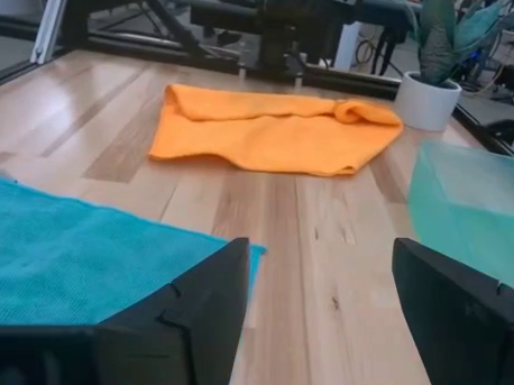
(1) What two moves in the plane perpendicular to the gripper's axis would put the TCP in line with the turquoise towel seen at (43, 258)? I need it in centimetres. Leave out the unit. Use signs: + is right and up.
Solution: (-18.0, -7.8)
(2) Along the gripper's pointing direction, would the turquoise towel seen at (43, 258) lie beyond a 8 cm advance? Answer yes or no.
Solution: Yes
